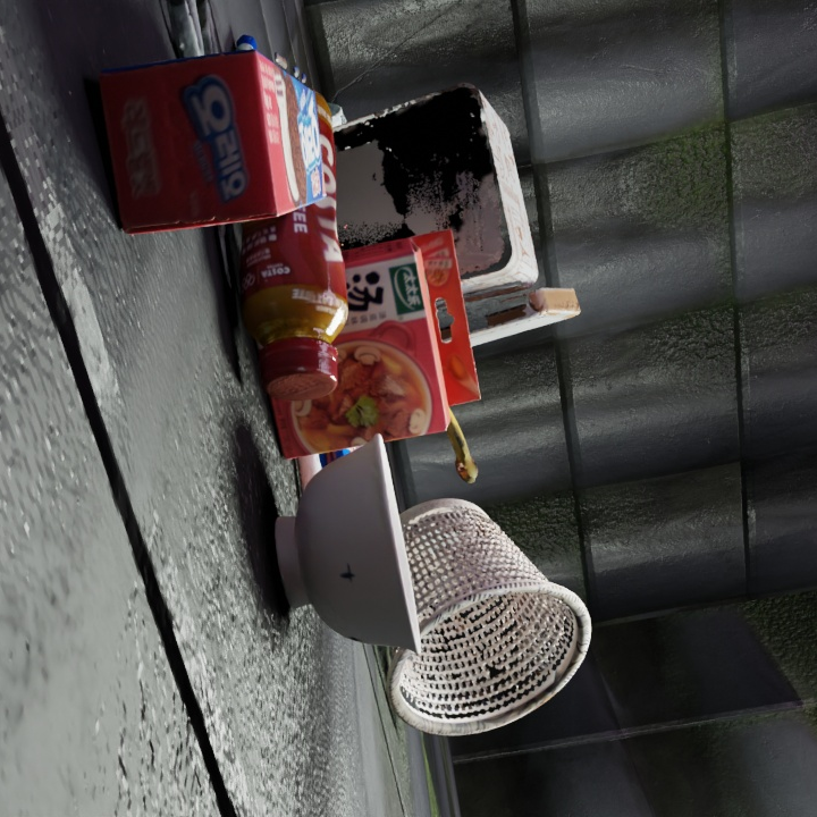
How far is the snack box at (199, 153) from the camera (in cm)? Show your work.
Edges: (110, 156), (318, 126)
Actual size ≈ 8.8 cm
Size in the image = √((318 − 110)² + (156 − 126)²) = 210 px
Focal length ≈ 1040 px
Depth = focal length × actual size / size in the image = 1040 × 8.8 / 210 = 43.6 cm
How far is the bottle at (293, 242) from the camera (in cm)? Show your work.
Edges: (317, 98), (336, 378)
Actual size ≈ 15.3 cm
Size in the image = √((336 − 317)² + (378 − 98)²) = 281 px
Depth = focal length × actual size / size in the image = 1040 × 15.3 / 281 = 56.6 cm
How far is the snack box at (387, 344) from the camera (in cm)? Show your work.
Edges: (270, 400), (474, 362)
Actual size ≈ 12.5 cm
Size in the image = √((474 − 270)² + (400 − 362)²) = 208 px
Depth = focal length × actual size / size in the image = 1040 × 12.5 / 208 = 62.5 cm
